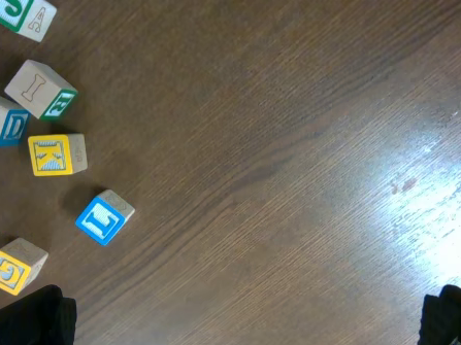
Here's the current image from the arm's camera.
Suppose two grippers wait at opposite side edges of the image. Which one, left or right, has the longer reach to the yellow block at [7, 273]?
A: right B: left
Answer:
A
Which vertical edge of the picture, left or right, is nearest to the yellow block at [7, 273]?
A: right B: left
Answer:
B
